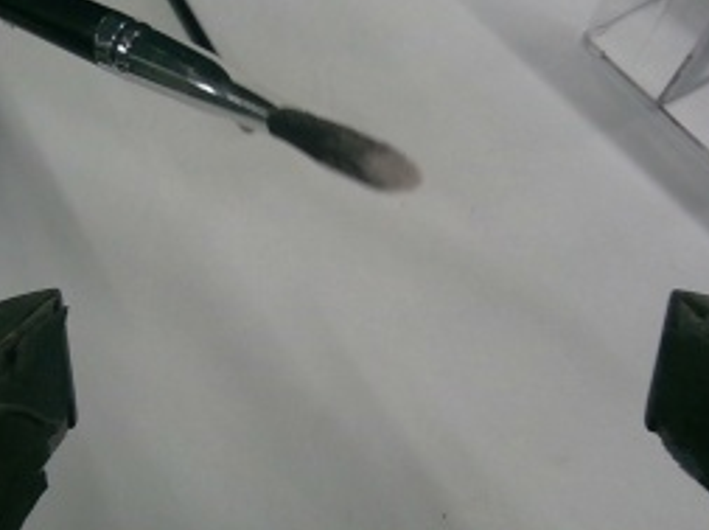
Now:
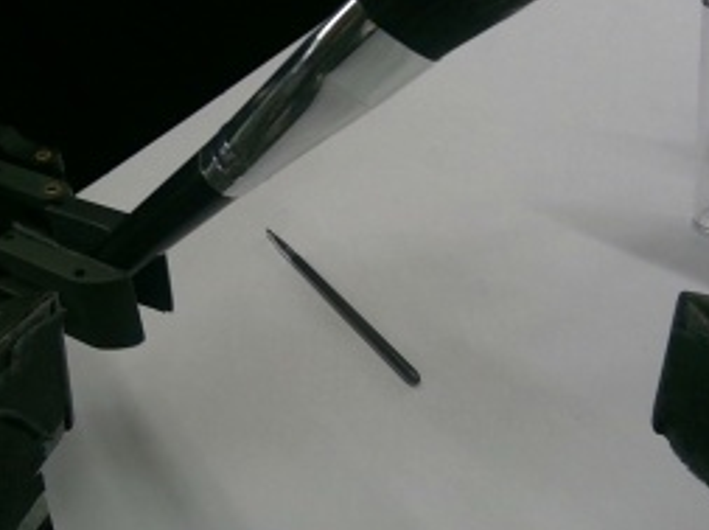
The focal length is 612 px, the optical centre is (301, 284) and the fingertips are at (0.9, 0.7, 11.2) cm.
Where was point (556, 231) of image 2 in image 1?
[450, 4]
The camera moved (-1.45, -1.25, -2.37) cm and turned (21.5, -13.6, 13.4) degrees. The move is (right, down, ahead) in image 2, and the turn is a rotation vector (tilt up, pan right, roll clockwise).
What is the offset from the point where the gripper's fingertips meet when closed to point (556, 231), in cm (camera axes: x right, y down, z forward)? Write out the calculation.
Same point in image 1: (450, 4)
Lens distortion: small
Without the rotation = (450, 4) rotated by (-21.5, 13.6, -13.4) degrees = (548, 197)
Parallax in y = 197 − 231 = -34 px
Pixels from centre = 197 − 284 = -87 px
Depth = (focal length × move down − pixels from centre × move ahead) ÷ parallax = (612 × (-1.25) − (-87) × (-2.37)) ÷ (-34) = (-765 − 206.19) ÷ (-34) = -971.19 ÷ (-34) = 28.6 cm
Right of the camera = (x − centre x) × depth ÷ focal length = (556 − 301) × 28.6 ÷ 612 = 11.9 cm
Down from the camera = (y − centre y) × depth ÷ focal length = (231 − 284) × 28.6 ÷ 612 = -2.5 cm
Offset = (right, down, depth) − fingertips = (11.9, -2.5, 28.6) − (0.9, 0.7, 11.2) = (11.0, -3.2, 17.4) cm
Between the fingers? no
